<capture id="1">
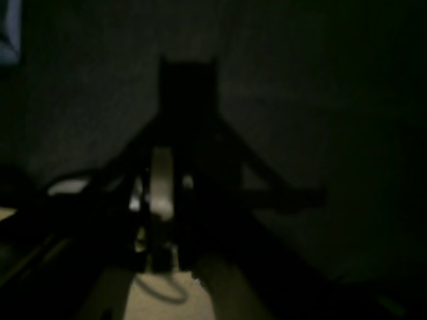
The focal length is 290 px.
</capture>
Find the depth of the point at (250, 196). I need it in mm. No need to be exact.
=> Around 189 mm.
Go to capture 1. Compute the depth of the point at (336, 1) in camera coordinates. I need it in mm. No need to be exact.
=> Around 182 mm.
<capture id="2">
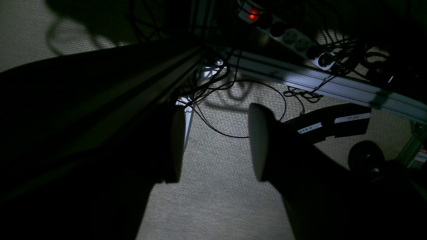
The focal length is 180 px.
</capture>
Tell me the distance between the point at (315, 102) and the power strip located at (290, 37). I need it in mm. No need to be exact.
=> Around 313 mm.
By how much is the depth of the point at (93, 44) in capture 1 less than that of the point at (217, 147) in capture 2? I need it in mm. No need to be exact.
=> 772 mm.
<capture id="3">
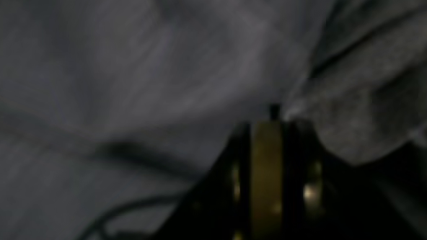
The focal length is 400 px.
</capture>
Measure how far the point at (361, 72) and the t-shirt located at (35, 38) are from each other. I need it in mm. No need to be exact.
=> Around 130 mm.
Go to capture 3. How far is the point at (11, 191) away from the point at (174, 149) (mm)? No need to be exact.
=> Around 70 mm.
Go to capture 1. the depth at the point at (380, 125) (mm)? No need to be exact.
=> Around 194 mm.
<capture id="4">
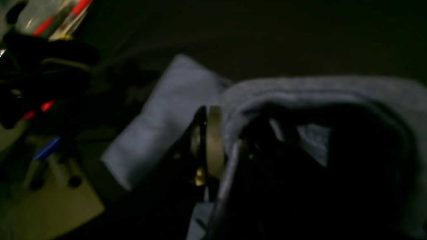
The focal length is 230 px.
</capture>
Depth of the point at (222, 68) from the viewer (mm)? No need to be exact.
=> Around 296 mm.
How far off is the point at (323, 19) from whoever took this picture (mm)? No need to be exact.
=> Around 261 mm.
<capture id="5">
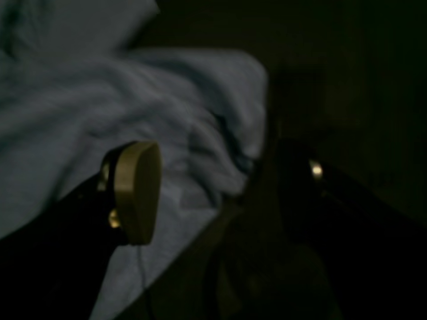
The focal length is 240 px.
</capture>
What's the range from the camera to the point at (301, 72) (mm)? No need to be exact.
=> Around 213 mm.
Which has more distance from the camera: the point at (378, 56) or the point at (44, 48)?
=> The point at (44, 48).
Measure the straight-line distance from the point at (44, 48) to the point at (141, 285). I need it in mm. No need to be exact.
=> Around 249 mm.
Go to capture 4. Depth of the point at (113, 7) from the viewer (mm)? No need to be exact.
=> Around 452 mm.
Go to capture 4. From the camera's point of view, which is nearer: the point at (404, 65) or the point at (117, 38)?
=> The point at (404, 65).
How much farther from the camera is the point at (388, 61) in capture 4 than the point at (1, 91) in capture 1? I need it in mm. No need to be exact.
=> 53 mm.
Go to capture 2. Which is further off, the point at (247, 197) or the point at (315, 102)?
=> The point at (247, 197).
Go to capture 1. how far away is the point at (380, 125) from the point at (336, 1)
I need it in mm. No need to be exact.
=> Around 77 mm.
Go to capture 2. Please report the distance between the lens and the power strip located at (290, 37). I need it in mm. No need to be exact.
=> Around 617 mm.
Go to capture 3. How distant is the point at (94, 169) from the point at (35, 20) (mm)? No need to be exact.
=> Around 67 mm.
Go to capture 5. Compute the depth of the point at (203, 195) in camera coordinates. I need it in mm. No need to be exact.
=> Around 207 mm.
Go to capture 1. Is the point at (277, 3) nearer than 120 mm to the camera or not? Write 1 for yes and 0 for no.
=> 0
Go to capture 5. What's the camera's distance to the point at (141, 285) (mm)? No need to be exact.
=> Around 207 mm.
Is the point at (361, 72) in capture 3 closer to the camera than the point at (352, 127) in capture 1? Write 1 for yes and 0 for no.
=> 1
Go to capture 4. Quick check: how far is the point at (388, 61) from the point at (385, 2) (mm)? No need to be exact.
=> Around 74 mm.
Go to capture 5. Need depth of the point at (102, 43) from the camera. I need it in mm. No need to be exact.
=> Around 238 mm.
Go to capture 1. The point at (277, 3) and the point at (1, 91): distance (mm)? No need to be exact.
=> Around 172 mm.
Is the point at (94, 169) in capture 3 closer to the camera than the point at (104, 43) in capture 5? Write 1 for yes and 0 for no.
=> 1
